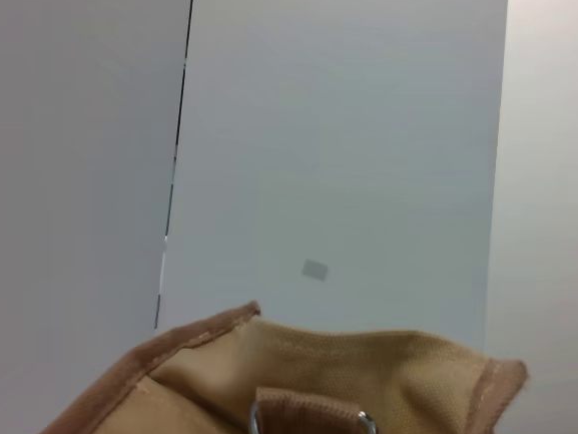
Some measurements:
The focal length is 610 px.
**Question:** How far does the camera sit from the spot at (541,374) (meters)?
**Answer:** 1.159

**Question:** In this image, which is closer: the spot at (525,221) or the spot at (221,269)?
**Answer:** spot at (221,269)

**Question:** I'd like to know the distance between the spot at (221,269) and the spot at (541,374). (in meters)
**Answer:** 0.701

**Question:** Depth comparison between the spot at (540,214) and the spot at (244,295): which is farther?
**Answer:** spot at (540,214)

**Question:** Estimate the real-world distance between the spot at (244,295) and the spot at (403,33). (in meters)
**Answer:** 0.389

